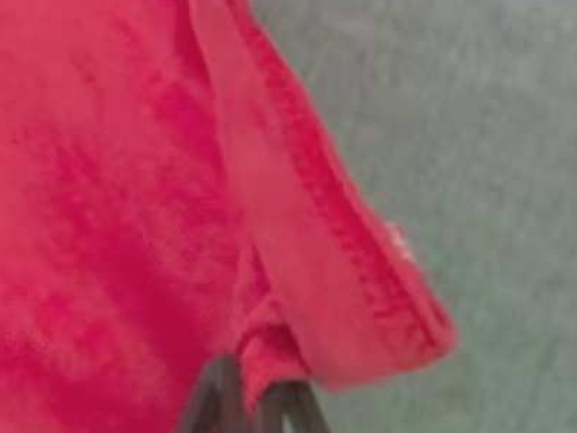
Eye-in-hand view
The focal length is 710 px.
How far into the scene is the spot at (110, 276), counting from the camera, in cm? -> roughly 12.5 cm
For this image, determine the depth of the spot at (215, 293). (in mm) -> roughly 124 mm
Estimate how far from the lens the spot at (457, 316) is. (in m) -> roughly 0.134 m
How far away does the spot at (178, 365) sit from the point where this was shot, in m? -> roughly 0.125 m
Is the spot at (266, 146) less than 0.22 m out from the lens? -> yes
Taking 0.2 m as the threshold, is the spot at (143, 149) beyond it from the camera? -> no
